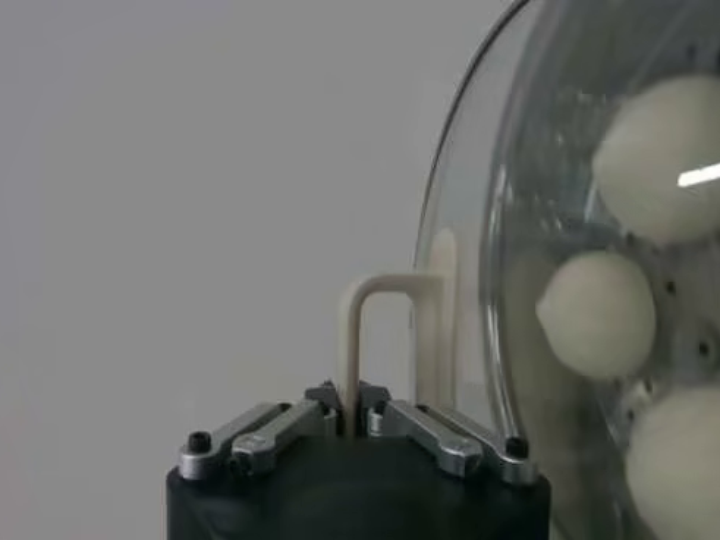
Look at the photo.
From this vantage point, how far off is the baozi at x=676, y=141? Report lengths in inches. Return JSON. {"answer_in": 9.0}
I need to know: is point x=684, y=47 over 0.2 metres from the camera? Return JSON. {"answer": true}
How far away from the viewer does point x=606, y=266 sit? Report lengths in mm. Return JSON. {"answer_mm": 293}
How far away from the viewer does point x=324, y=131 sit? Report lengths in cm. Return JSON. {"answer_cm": 53.1}
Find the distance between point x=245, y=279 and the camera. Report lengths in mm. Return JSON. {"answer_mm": 513}
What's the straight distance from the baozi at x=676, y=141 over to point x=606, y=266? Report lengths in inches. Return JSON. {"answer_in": 3.4}
